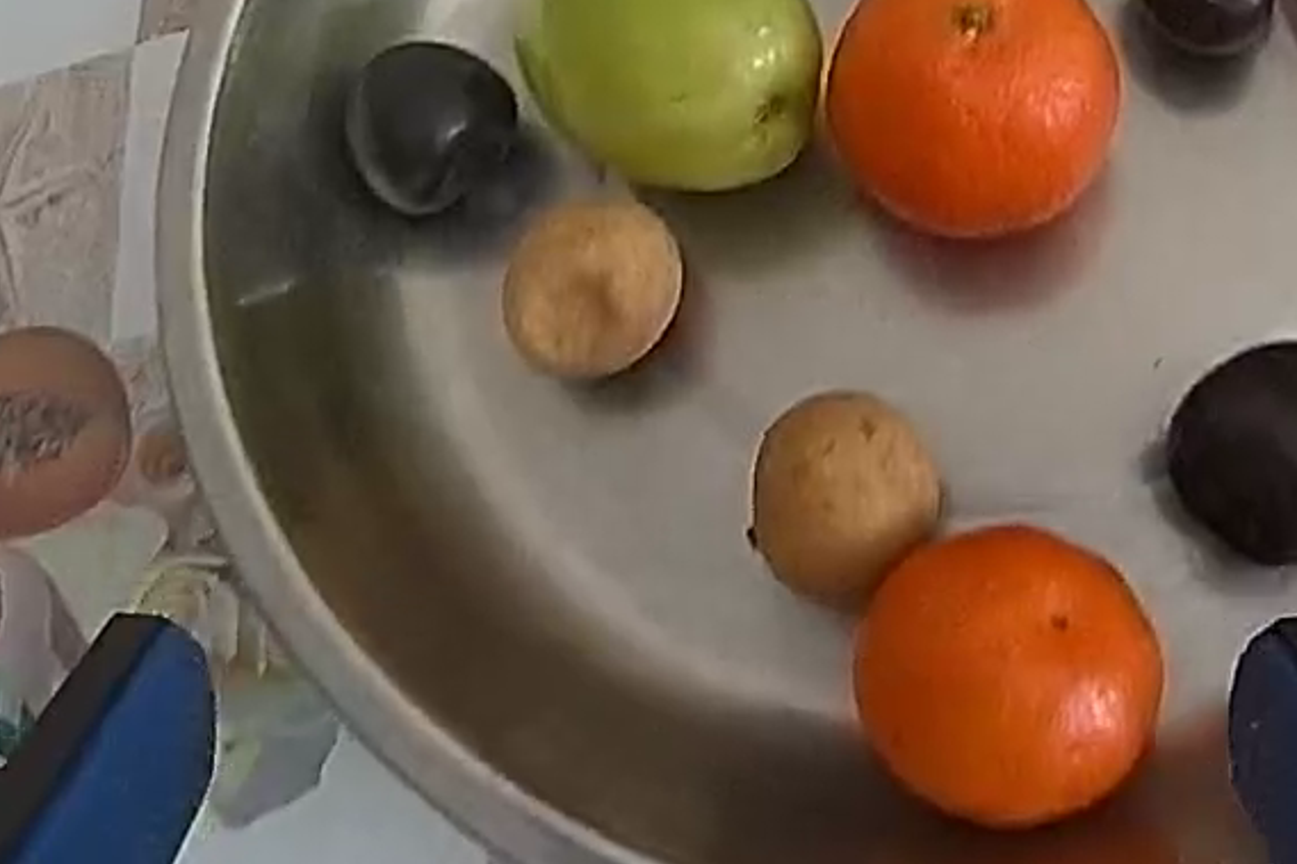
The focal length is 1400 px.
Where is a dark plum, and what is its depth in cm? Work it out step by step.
Position in the image: (434, 131)
Edges: (364, 186), (487, 64)
Span in pixels = √((487 − 364)² + (186 − 64)²) = 173 px
True span ≈ 2.7 cm
Depth = focal length × true span ÷ span in pixels = 1400 × 2.7 ÷ 173 = 21.8 cm
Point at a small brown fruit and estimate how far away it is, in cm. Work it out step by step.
Position in the image: (851, 491)
Edges: (769, 562), (909, 421)
Span in pixels = √((909 − 769)² + (562 − 421)²) = 199 px
True span ≈ 2.5 cm
Depth = focal length × true span ÷ span in pixels = 1400 × 2.5 ÷ 199 = 17.6 cm
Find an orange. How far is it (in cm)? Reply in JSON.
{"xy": [1004, 644], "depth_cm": 15.1}
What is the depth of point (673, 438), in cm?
20.0
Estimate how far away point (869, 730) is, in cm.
16.1
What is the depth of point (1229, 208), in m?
0.195
